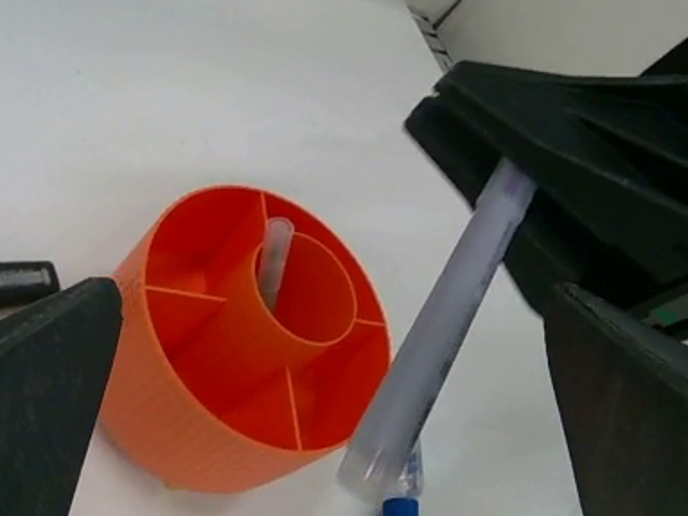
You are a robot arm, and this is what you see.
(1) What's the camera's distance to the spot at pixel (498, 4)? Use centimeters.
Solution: 91.1 cm
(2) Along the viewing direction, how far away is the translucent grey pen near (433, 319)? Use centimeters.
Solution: 15.1 cm
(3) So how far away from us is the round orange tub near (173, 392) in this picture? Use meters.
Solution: 0.304 m
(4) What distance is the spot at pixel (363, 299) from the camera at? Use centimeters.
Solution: 40.8 cm
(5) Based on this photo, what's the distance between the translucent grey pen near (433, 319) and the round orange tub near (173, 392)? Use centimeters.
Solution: 18.3 cm
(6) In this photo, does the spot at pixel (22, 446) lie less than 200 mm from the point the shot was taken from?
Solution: yes
